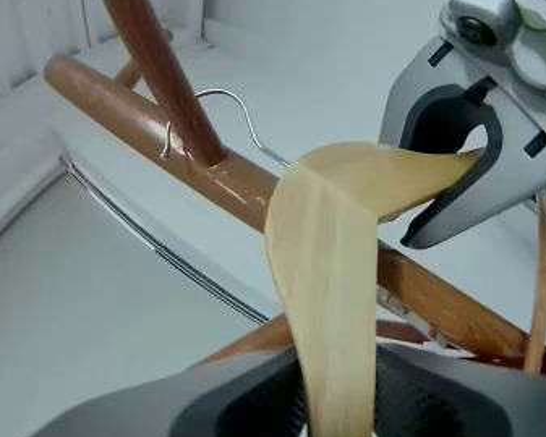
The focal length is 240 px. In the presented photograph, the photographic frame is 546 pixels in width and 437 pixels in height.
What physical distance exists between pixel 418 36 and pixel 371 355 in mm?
1254

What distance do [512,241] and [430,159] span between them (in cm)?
140.3

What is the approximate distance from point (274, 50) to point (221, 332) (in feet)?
4.54

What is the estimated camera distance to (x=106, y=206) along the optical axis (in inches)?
37.36

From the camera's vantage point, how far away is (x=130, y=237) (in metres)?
0.90

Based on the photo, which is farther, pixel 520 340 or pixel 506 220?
pixel 506 220

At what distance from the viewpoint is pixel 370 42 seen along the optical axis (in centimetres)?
93.9

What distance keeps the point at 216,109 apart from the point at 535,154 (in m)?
1.12

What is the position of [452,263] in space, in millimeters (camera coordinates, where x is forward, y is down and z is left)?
(783, 177, -695)

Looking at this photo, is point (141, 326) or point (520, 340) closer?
point (520, 340)

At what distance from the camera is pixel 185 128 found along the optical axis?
11.6 cm

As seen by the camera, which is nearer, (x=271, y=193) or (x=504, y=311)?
(x=271, y=193)

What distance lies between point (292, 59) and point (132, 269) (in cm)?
124.9

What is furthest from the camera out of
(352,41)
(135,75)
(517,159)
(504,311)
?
(352,41)

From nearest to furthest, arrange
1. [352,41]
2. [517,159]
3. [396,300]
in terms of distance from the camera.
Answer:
1. [517,159]
2. [396,300]
3. [352,41]

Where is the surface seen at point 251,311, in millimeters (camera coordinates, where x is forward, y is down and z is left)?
(800, 310, 77)

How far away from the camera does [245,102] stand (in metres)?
1.08

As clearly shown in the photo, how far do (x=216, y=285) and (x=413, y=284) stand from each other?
79.5 cm

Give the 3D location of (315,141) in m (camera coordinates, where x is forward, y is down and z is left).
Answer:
(1.015, -0.332, -0.173)

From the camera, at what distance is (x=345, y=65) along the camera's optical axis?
1075 mm

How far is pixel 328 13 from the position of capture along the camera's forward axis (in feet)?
3.14

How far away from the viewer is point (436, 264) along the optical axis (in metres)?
0.77

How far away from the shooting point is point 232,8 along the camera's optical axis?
1.19m
